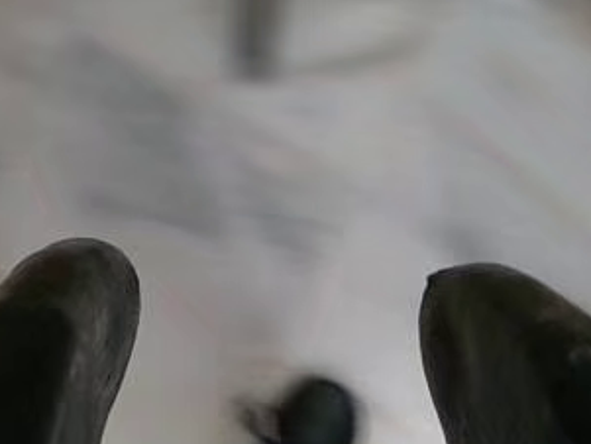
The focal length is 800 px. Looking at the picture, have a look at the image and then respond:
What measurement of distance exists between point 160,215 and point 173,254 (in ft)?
0.114

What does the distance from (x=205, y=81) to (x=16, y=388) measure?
0.615m

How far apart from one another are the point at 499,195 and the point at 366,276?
0.418 feet

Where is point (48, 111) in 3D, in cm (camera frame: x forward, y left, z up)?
(66.3, 21.4, 9.6)

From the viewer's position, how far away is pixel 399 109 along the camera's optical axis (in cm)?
66.6

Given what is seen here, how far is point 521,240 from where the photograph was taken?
66.0cm

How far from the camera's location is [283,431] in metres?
0.618

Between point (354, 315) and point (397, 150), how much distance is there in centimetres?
14.0

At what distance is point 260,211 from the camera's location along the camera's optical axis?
653 millimetres

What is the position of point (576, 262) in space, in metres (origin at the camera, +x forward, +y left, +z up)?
(0.660, -0.225, -0.033)

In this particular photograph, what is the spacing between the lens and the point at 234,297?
64.6 centimetres

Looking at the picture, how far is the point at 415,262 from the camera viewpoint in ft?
2.148

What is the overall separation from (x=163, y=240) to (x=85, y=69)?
16.4cm

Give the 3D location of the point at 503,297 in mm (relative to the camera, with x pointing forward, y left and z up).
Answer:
(89, -22, -8)

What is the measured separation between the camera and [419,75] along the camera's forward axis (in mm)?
670

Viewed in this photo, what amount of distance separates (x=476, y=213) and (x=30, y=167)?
375 mm

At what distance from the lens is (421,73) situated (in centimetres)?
67.1

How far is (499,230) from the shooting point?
25.98 inches
